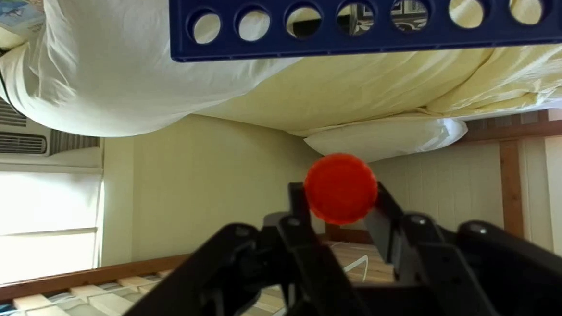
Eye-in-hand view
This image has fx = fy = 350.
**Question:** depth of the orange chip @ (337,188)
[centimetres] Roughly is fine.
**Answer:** 15 cm

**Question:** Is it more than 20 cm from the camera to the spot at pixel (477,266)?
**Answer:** No

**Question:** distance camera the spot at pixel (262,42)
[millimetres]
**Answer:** 242 mm

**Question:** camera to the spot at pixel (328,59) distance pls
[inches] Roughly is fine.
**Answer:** 37 in

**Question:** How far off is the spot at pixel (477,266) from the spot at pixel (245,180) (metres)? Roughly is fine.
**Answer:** 1.67 m

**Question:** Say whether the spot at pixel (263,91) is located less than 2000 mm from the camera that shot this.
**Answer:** Yes

